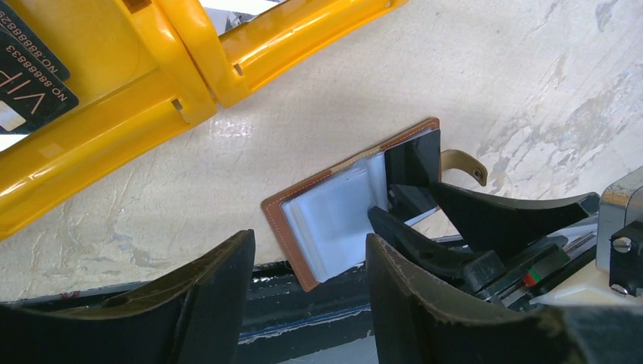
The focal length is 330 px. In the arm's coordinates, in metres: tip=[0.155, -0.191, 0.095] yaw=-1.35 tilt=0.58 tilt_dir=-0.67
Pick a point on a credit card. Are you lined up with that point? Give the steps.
Credit card: at (23, 34)
Where the gripper would land: (253, 164)
Offset right in the picture: about -0.090 m
Offset up in the picture: about 0.083 m
Picture right, in the arm's axes = (cos(yaw), sin(yaw)) = (cos(-1.35), sin(-1.35)) = (0.219, -0.976)
Picture up, in the arm's axes = (-sin(yaw), cos(yaw)) = (0.976, 0.219)
Move = offset right * picture right + offset up * picture up = -0.090 * (0.219, -0.976) + 0.083 * (0.976, 0.219) = (0.061, 0.106) m
Goal = tip + move = (0.155, -0.191) + (0.061, 0.106) = (0.216, -0.085) m
Length of the move = sqrt(0.061^2 + 0.106^2) = 0.122 m
Lined up (within 0.02 m)? 0.122 >= 0.02, so no
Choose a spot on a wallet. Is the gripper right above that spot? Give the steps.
Wallet: at (315, 212)
Where the gripper would land: (253, 164)
Offset right in the picture: about 0.042 m
Offset up in the picture: about -0.043 m
Picture right, in the arm's axes = (cos(yaw), sin(yaw)) = (cos(-1.35), sin(-1.35)) = (0.219, -0.976)
Picture up, in the arm's axes = (-sin(yaw), cos(yaw)) = (0.976, 0.219)
Move = offset right * picture right + offset up * picture up = 0.042 * (0.219, -0.976) + (-0.043) * (0.976, 0.219) = (-0.033, -0.050) m
Goal = tip + move = (0.155, -0.191) + (-0.033, -0.050) = (0.122, -0.241) m
Length of the move = sqrt((-0.033)^2 + (-0.050)^2) = 0.060 m
Lined up (within 0.02 m)? 0.060 >= 0.02, so no
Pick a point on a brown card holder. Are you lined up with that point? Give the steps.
Brown card holder: at (454, 158)
Where the gripper would land: (253, 164)
Offset right in the picture: about 0.186 m
Offset up in the picture: about -0.028 m
Picture right, in the arm's axes = (cos(yaw), sin(yaw)) = (cos(-1.35), sin(-1.35)) = (0.219, -0.976)
Picture up, in the arm's axes = (-sin(yaw), cos(yaw)) = (0.976, 0.219)
Move = offset right * picture right + offset up * picture up = 0.186 * (0.219, -0.976) + (-0.028) * (0.976, 0.219) = (0.013, -0.188) m
Goal = tip + move = (0.155, -0.191) + (0.013, -0.188) = (0.168, -0.379) m
Length of the move = sqrt(0.013^2 + (-0.188)^2) = 0.188 m
Lined up (within 0.02 m)? 0.188 >= 0.02, so no
